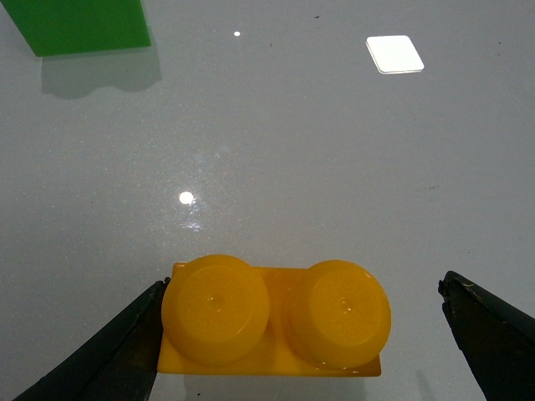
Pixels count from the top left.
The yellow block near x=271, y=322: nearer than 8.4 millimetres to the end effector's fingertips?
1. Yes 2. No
2
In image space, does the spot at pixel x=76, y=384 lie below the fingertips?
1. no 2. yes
2
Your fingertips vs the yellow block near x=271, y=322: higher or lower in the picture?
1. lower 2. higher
2
